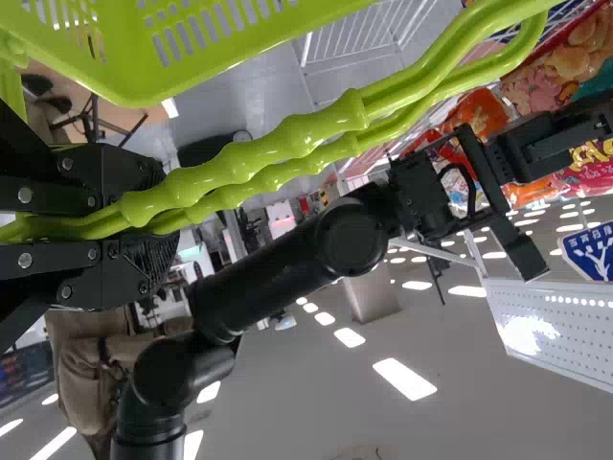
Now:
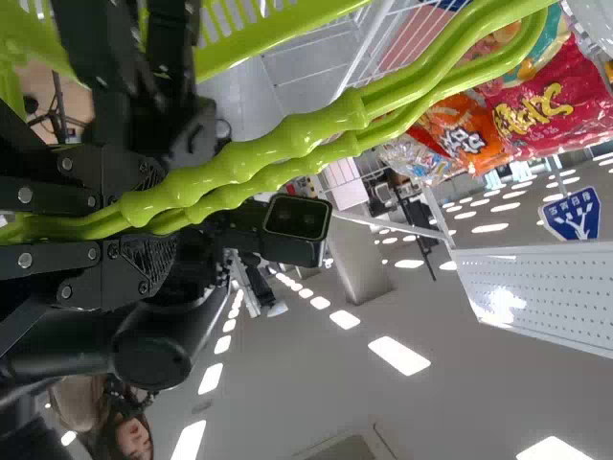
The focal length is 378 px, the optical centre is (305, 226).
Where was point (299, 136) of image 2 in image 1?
moved
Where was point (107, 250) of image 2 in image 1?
on the gripper
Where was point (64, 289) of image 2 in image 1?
on the gripper
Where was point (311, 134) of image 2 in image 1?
moved
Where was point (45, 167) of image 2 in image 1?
on the gripper
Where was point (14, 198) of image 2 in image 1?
on the gripper
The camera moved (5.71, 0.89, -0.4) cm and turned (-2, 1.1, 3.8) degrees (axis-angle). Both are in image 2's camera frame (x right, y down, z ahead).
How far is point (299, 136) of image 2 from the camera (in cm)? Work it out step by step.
Match in image 1: it moved, so can't triangulate
Estimated depth ≈ 11.7 cm
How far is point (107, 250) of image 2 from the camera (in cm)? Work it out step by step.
Match in image 1: it moves with the camera, so can't triangulate
Estimated depth ≈ 13.5 cm
